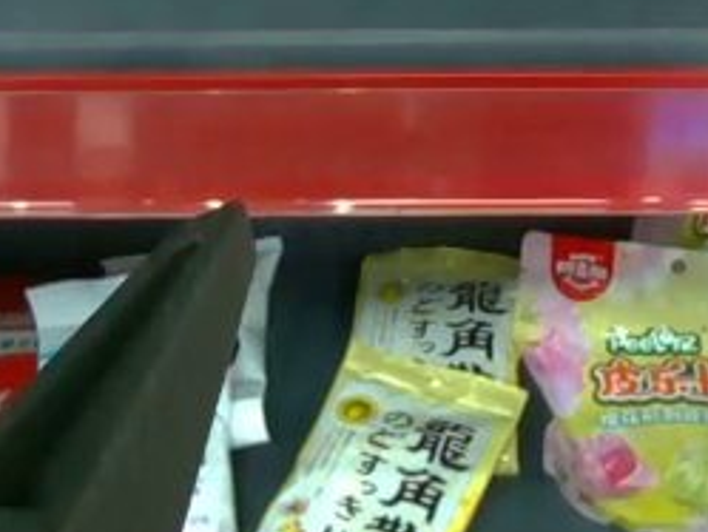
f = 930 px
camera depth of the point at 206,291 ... 11 cm
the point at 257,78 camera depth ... 25 cm
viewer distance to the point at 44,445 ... 9 cm
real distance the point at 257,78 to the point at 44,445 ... 17 cm
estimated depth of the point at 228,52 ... 25 cm
